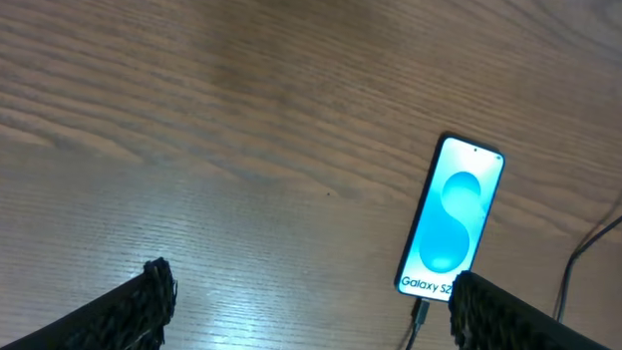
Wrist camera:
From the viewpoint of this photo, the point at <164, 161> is 0.251 m away.
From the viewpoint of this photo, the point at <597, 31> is 0.341 m away.
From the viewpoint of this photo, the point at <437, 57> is 0.298 m away.
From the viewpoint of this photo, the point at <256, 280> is 0.280 m away.
